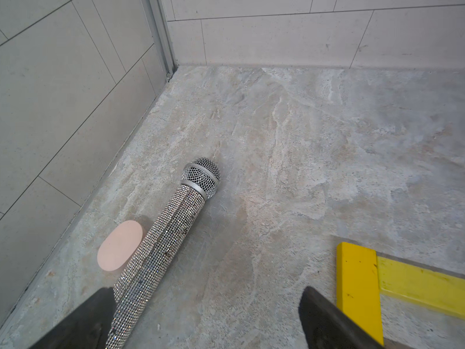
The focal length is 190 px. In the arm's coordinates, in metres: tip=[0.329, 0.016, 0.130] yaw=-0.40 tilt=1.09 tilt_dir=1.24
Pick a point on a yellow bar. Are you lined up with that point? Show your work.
Yellow bar: at (358, 286)
Going straight down, the gripper lands at: (224, 312)
Gap right in the picture ≈ 0.123 m
Gap up in the picture ≈ 0.016 m
Picture right, in the arm's axes = (cos(yaw), sin(yaw)) = (cos(-0.40), sin(-0.40)) = (0.921, -0.389)
Picture up, in the arm's axes = (-sin(yaw), cos(yaw)) = (0.389, 0.921)
Move = gap right × picture right + gap up × picture up = 0.123 × (0.921, -0.389) + 0.016 × (0.389, 0.921) = (0.120, -0.033) m
Goal = tip + move = (0.329, 0.016) + (0.120, -0.033) = (0.449, -0.017) m
Distance to move = √(0.120² + (-0.033)²) = 0.124 m
Lined up (within 0.02 m)? 0.124 ≥ 0.02, so no
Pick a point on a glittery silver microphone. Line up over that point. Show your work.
Glittery silver microphone: at (171, 229)
Going straight down, the gripper lands at: (224, 312)
Gap right in the picture ≈ -0.049 m
Gap up in the picture ≈ 0.069 m
Picture right, in the arm's axes = (cos(yaw), sin(yaw)) = (cos(-0.40), sin(-0.40)) = (0.921, -0.389)
Picture up, in the arm's axes = (-sin(yaw), cos(yaw)) = (0.389, 0.921)
Move = gap right × picture right + gap up × picture up = -0.049 × (0.921, -0.389) + 0.069 × (0.389, 0.921) = (-0.018, 0.083) m
Goal = tip + move = (0.329, 0.016) + (-0.018, 0.083) = (0.311, 0.099) m
Distance to move = √((-0.018)² + 0.083²) = 0.085 m
Lined up to begin with (within 0.02 m)? 0.085 ≥ 0.02, so no
